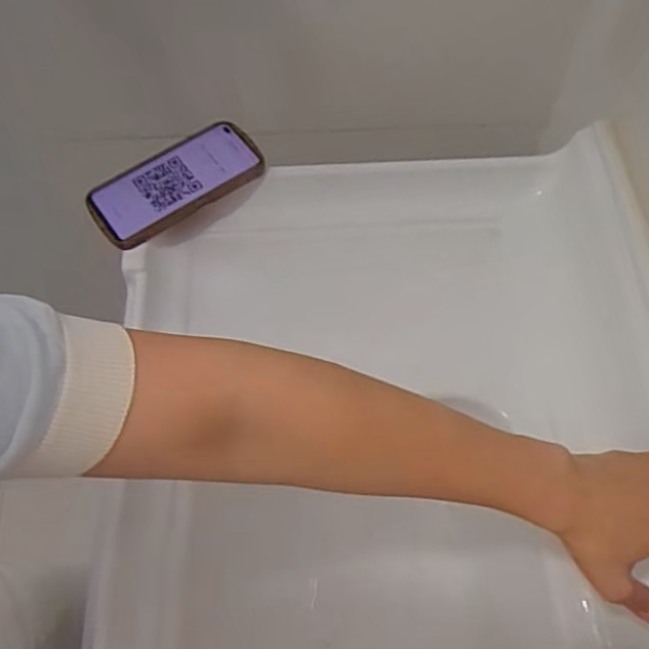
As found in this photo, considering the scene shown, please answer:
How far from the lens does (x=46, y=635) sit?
60.1 centimetres

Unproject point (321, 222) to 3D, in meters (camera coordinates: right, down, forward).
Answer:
(-0.003, -0.104, 0.685)

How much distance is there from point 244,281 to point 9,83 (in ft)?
1.259

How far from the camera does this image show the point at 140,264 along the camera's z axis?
63.3cm

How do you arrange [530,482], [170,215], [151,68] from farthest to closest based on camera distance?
1. [151,68]
2. [170,215]
3. [530,482]

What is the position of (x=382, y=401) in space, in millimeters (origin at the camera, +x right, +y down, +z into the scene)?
(30, 39, 341)

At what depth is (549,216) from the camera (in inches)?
26.68

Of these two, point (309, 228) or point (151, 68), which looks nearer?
point (309, 228)

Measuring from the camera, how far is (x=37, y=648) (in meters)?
0.591

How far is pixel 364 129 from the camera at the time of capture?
0.841 meters

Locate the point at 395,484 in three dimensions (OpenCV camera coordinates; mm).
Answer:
(37, 84, 354)

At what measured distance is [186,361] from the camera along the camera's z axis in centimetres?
30.7

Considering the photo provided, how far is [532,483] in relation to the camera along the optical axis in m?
0.373

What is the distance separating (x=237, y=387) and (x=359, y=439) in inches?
2.65

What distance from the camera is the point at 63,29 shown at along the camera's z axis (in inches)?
28.74

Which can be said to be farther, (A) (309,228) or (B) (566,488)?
(A) (309,228)

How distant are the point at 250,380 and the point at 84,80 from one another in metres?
0.615

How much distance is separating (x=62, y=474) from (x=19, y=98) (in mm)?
666

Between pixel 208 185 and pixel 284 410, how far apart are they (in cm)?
39.1

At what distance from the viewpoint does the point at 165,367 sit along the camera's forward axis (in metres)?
0.304

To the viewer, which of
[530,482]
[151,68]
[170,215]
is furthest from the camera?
[151,68]

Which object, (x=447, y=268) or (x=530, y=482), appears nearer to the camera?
(x=530, y=482)

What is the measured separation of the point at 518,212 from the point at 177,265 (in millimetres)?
350
